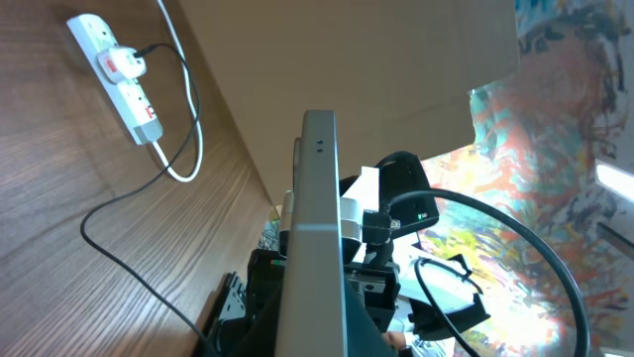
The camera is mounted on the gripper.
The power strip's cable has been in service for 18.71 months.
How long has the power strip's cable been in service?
It has been in service for 18.71 months.
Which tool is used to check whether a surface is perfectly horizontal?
A spirit level
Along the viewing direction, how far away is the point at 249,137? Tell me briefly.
0.977m from the camera.
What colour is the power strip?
The power strip is white.
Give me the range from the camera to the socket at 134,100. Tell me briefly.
Approximately 0.517m.
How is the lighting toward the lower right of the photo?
Very bright and washed out
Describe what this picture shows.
A tilted view past a pale upright bar and black robotic-looking parts shows a brown wood-grain surface with a power strip and cables, next to a plain beige area and a colourful mottled surface.
